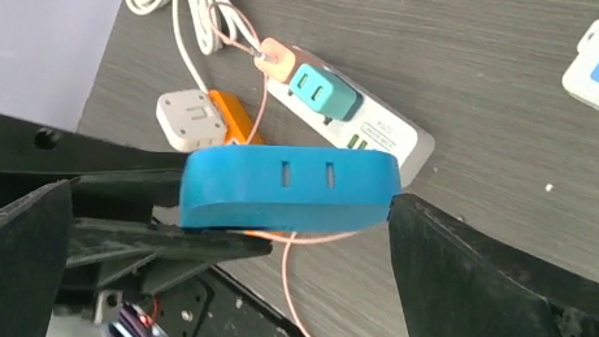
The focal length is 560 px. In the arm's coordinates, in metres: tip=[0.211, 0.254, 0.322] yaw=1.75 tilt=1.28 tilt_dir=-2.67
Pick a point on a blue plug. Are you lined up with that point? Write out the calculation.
Blue plug: at (269, 188)
Where the gripper would land if lowered vertically: (256, 205)
Offset right in the picture ~ 0.002 m
Offset up in the picture ~ 0.006 m
Picture right, in the arm's axes = (cos(yaw), sin(yaw)) = (cos(1.75), sin(1.75)) = (-0.178, 0.984)
Picture up, in the arm's axes = (-sin(yaw), cos(yaw)) = (-0.984, -0.178)
Move = offset right * picture right + offset up * picture up = 0.002 * (-0.178, 0.984) + 0.006 * (-0.984, -0.178) = (-0.006, 0.001) m
New position = tip + move = (0.211, 0.254) + (-0.006, 0.001) = (0.205, 0.255) m
Length of the move = sqrt((-0.006)**2 + 0.001**2) = 0.006 m
Lined up (within 0.02 m)? 0.006 < 0.02, so yes
